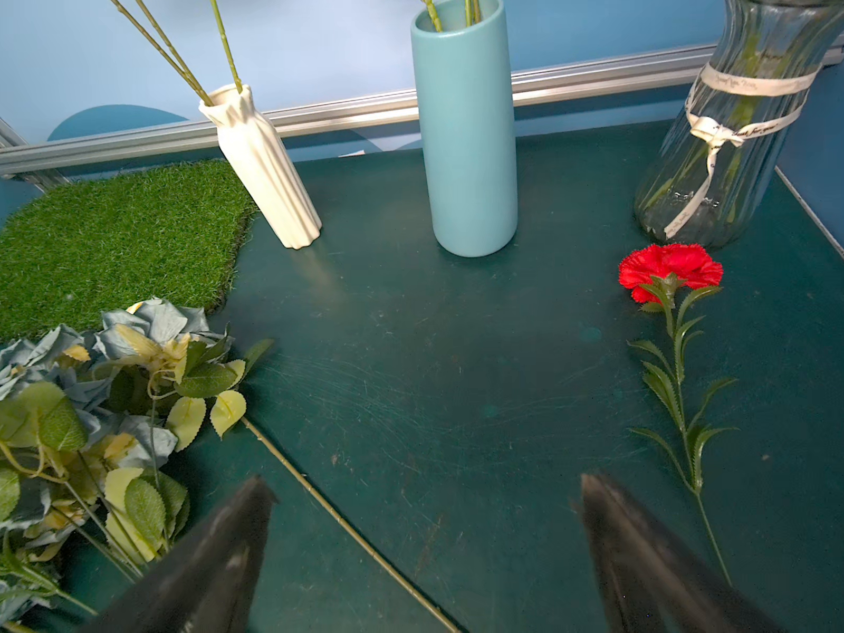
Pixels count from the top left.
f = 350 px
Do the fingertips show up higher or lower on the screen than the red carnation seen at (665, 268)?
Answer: In the 2D image, the fingertips appear lower than the red carnation seen at (665, 268).
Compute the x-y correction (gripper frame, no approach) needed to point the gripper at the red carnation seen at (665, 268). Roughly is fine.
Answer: The alignment correction needed for the red carnation seen at (665, 268) in the tool frame is 21 centimetres right and 3 centimetres down.
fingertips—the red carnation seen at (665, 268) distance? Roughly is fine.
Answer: The Euclidean distance from the gripper fingertips to the red carnation seen at (665, 268) is 32 centimetres.
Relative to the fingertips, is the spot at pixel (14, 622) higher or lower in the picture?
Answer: In the picture, the spot at pixel (14, 622) appears lower than the fingertips.
